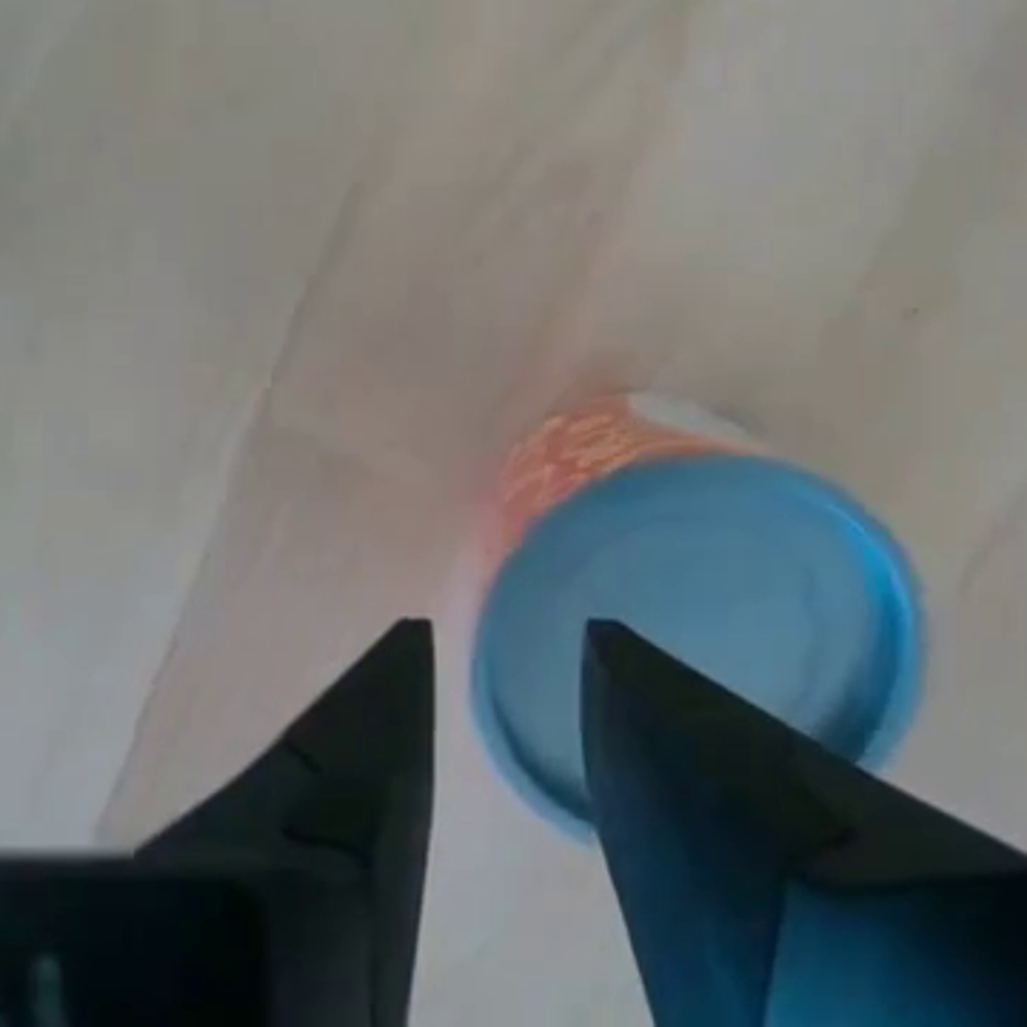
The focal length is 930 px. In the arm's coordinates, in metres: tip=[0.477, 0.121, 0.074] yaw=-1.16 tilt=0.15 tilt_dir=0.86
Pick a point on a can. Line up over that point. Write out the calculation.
Can: at (671, 532)
Where the gripper would land: (490, 597)
Error right in the picture ≈ 0.025 m
Error up in the picture ≈ 0.010 m
Picture right, in the arm's axes = (cos(yaw), sin(yaw)) = (cos(-1.16), sin(-1.16)) = (0.399, -0.917)
Picture up, in the arm's axes = (-sin(yaw), cos(yaw)) = (0.917, 0.399)
Move = error right × picture right + error up × picture up = 0.025 × (0.399, -0.917) + 0.010 × (0.917, 0.399) = (0.019, -0.019) m
Target = tip + move = (0.477, 0.121) + (0.019, -0.019) = (0.496, 0.102) m
Length of the move = √(0.019² + (-0.019)²) = 0.027 m
Already lined up (within 0.02 m)? 0.027 ≥ 0.02, so no
